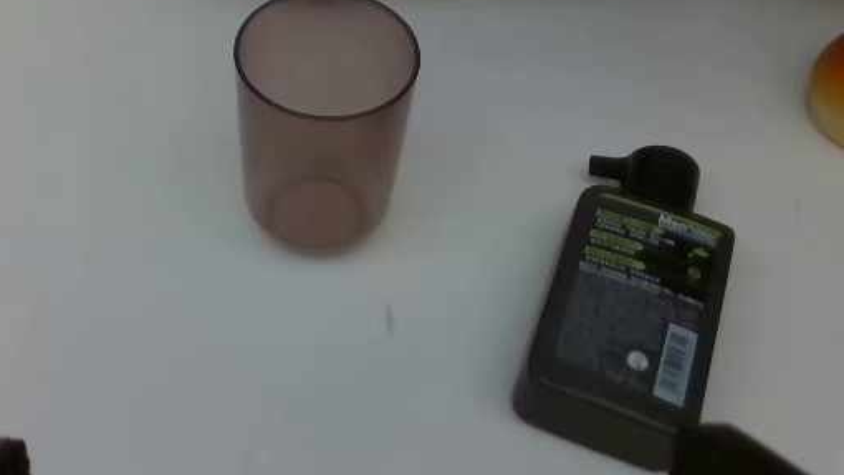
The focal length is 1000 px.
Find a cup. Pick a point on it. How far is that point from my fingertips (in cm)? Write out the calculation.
Where the fingertips would meet: at (351, 463), depth ≈ 12.4 cm
Cup: at (326, 62), depth ≈ 41.4 cm
Ahead = object depth − fingertip depth = 41.4 − 12.4 = 29.0 cm
Right of the fingertips ≈ -0.2 cm
Down from the fingertips ≈ -9.5 cm
Distance = √(ahead² + right² + down²) = √(29.0² + (-0.2)² + (-9.5)²) = 30.5 cm
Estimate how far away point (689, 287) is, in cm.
39.6
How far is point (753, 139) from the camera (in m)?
0.487
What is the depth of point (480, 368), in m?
0.411
